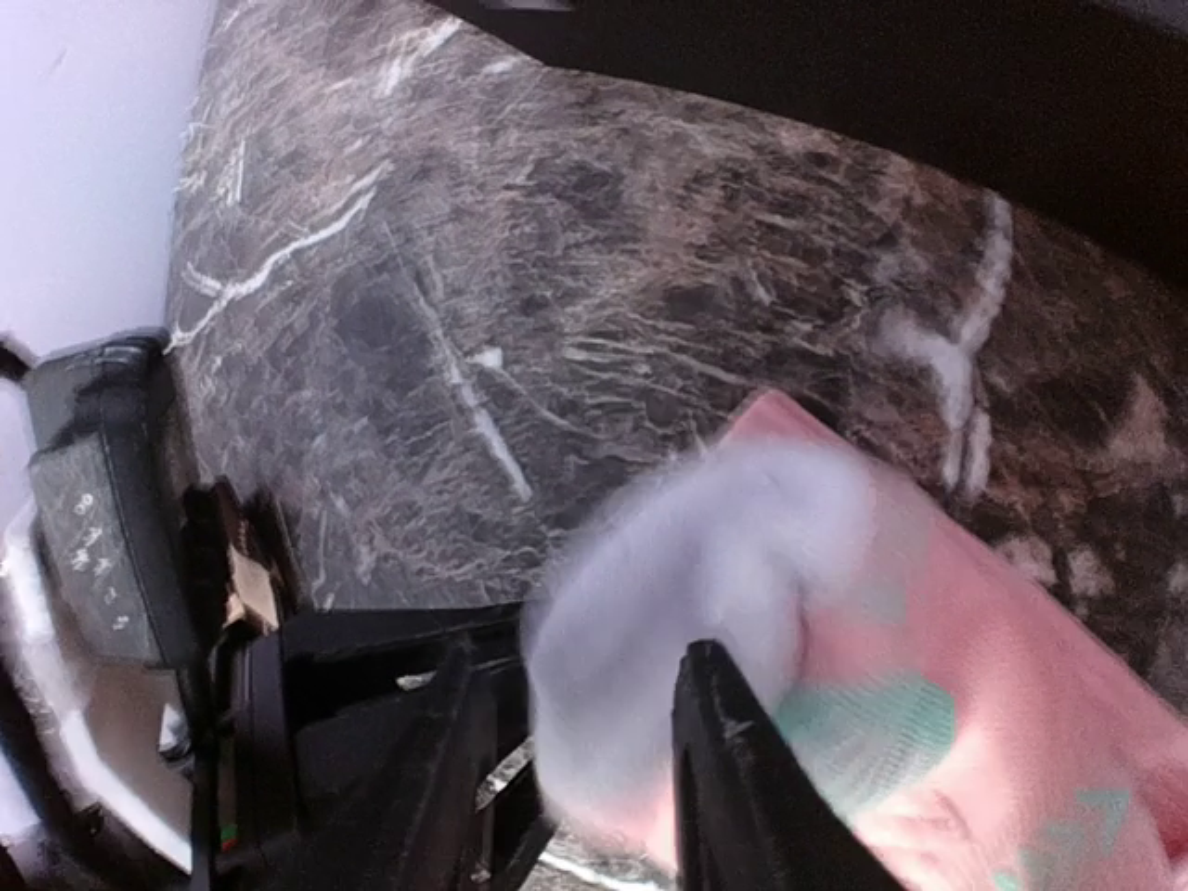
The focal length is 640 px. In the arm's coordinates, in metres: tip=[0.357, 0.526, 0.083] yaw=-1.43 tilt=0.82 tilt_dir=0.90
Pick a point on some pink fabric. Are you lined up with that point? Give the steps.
Pink fabric: pixel (1003, 685)
Going straight down, the gripper lands at: (674, 625)
Offset right in the picture ≈ 0.055 m
Offset up in the picture ≈ -0.017 m
Picture right, in the arm's axes = (cos(yaw), sin(yaw)) = (cos(-1.43), sin(-1.43)) = (0.140, -0.990)
Picture up, in the arm's axes = (-sin(yaw), cos(yaw)) = (0.990, 0.140)
Move = offset right × picture right + offset up × picture up = 0.055 × (0.140, -0.990) + (-0.017) × (0.990, 0.140) = (-0.009, -0.057) m
Target = tip + move = (0.357, 0.526) + (-0.009, -0.057) = (0.348, 0.469) m
Length of the move = √((-0.009)² + (-0.057)²) = 0.058 m
Lined up (within 0.02 m)? 0.058 ≥ 0.02, so no
